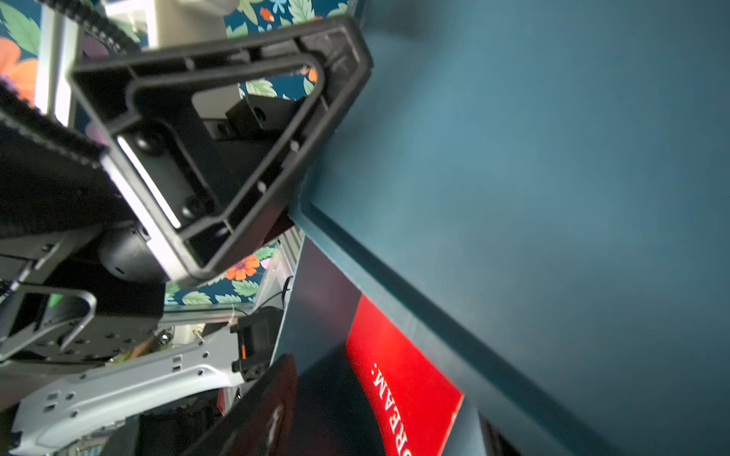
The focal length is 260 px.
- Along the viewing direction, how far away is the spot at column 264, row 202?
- 7.8 cm
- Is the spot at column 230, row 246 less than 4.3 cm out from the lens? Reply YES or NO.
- NO
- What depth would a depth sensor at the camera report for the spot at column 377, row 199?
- 9.0 cm
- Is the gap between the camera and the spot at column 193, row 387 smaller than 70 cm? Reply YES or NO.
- YES
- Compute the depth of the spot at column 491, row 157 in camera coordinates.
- 6.7 cm
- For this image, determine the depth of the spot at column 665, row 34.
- 4.9 cm
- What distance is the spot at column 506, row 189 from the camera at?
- 6.4 cm
